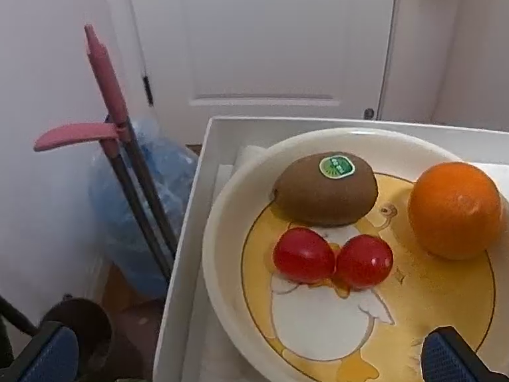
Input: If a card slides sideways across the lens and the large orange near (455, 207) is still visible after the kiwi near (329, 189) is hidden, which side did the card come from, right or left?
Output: left
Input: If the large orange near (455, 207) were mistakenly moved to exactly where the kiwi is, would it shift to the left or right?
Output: left
